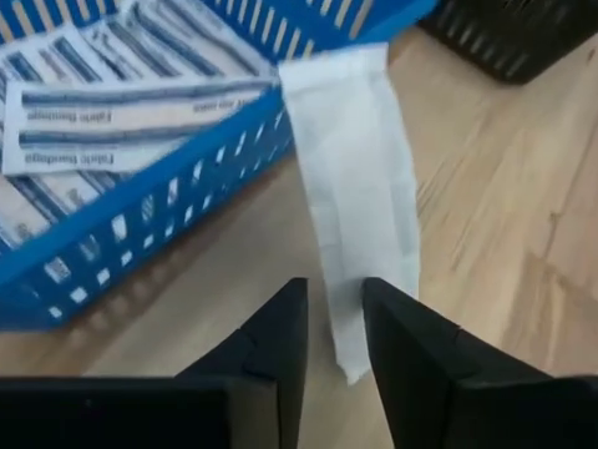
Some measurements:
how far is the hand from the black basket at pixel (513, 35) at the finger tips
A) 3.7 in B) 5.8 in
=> B
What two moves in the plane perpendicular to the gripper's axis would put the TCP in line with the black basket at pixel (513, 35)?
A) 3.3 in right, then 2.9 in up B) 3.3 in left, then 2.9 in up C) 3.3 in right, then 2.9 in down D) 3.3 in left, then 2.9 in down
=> A
